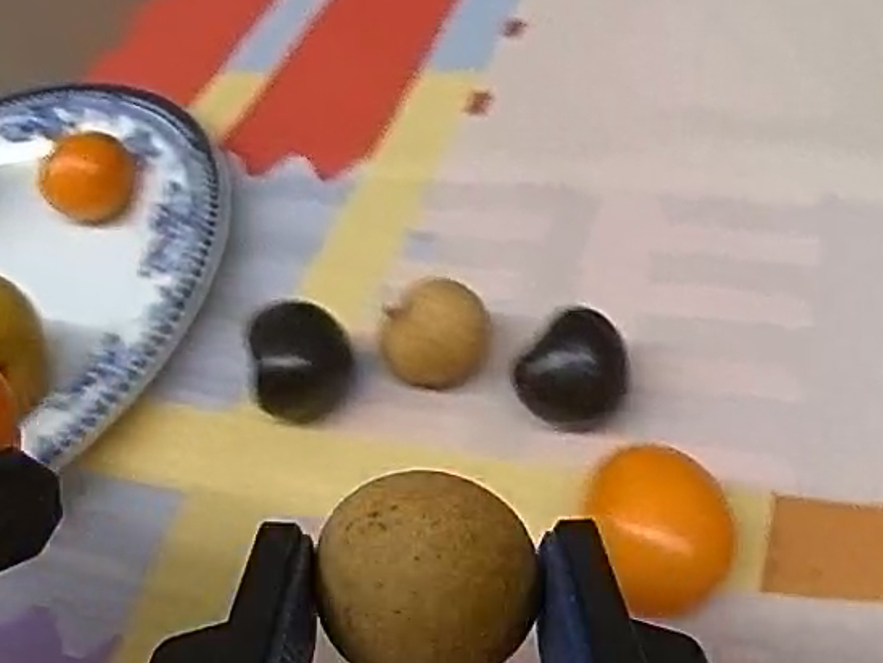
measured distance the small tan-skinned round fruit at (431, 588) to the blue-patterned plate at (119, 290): 21.3 centimeters
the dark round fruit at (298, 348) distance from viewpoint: 24.3 centimeters
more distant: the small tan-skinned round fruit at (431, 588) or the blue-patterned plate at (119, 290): the blue-patterned plate
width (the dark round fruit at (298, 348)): 2.6 centimeters
